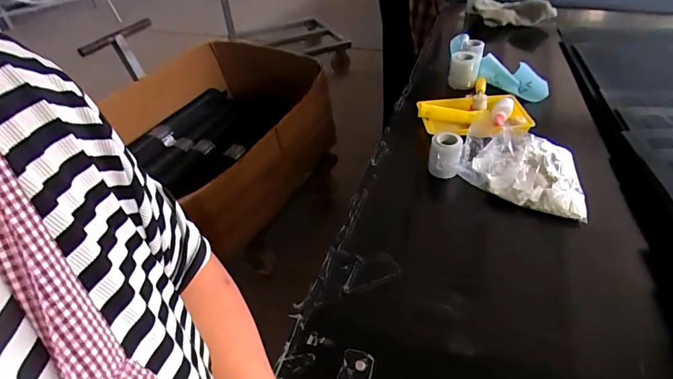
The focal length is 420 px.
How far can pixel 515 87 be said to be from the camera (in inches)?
35.89

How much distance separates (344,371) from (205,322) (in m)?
0.20

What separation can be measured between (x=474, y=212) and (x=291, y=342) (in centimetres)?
39.7

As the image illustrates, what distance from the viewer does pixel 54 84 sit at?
23.1 centimetres

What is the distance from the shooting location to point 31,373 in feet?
0.58

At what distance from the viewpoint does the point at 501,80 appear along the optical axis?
93.3 cm

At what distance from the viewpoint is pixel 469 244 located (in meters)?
0.76

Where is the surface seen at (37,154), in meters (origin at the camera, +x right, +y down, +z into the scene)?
(-0.144, -0.017, 0.202)

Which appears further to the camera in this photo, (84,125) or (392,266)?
(392,266)

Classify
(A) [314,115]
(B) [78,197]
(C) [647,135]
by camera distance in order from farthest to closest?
1. (A) [314,115]
2. (C) [647,135]
3. (B) [78,197]

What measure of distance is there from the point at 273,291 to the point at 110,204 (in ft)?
4.91

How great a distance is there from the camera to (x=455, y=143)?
0.70 m

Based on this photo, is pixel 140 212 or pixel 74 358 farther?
pixel 140 212

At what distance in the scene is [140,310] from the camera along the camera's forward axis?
0.23 meters

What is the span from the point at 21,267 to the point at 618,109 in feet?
3.11

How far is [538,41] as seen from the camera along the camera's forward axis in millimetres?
1235

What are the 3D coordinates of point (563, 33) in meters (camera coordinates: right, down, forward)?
(0.586, -0.404, 1.083)

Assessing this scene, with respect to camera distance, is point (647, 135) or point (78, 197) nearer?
point (78, 197)

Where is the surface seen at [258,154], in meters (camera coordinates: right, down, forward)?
(-0.256, -0.116, 1.380)

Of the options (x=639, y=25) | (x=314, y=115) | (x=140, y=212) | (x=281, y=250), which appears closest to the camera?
(x=140, y=212)

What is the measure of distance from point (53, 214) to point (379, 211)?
64.8cm

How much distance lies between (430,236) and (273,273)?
1005 millimetres

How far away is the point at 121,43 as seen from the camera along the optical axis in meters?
1.69
